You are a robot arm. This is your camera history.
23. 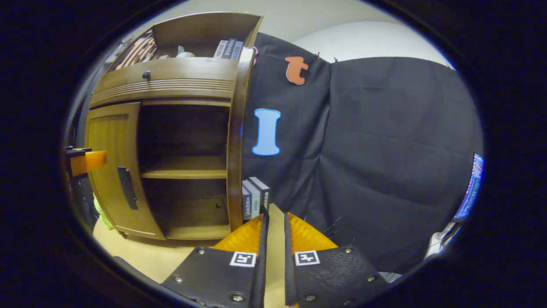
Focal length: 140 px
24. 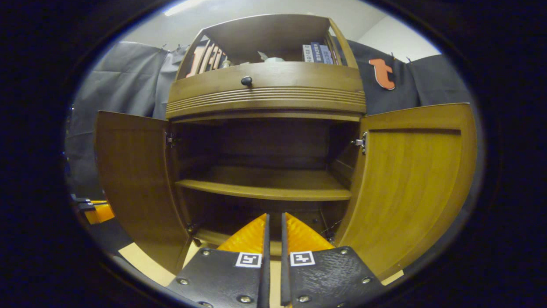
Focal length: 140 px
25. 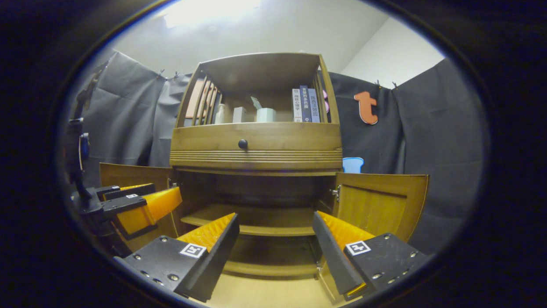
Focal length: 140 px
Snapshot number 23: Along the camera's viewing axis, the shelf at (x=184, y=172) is 32.3 cm out.
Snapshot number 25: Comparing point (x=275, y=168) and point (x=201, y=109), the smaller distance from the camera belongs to point (x=275, y=168).
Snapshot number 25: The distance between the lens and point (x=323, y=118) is 52.7 cm.
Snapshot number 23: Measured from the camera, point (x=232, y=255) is 6.2 cm away.
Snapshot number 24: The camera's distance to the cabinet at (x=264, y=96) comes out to 27.2 cm.
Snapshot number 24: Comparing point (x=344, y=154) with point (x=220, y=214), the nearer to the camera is point (x=344, y=154).
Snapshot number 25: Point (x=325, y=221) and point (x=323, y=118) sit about 49.7 cm from each other.
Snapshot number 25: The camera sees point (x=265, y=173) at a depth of 36.2 cm.
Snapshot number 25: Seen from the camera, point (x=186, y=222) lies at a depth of 36.7 cm.
